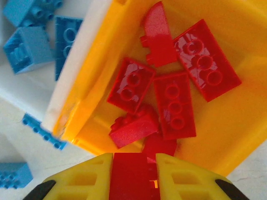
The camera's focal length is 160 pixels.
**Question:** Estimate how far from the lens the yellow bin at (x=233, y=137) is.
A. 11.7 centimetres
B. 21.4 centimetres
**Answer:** A

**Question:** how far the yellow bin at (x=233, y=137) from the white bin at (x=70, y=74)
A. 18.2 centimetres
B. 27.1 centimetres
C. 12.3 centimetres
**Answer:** C

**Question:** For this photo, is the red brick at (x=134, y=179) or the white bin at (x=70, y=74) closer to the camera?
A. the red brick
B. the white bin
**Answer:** A

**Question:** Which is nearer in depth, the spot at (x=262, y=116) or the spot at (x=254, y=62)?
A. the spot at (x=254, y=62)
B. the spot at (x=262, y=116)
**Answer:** B

